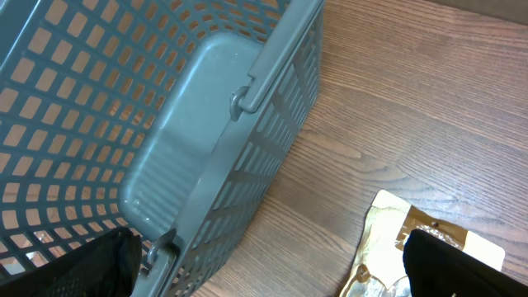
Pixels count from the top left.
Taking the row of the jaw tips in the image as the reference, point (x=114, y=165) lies above it.
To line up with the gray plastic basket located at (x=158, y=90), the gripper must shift left.
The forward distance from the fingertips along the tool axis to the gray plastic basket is 0.363 metres.
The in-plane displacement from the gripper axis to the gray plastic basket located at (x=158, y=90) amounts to 0.175 metres left and 0.033 metres down.
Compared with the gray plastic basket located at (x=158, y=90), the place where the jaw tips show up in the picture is lower.
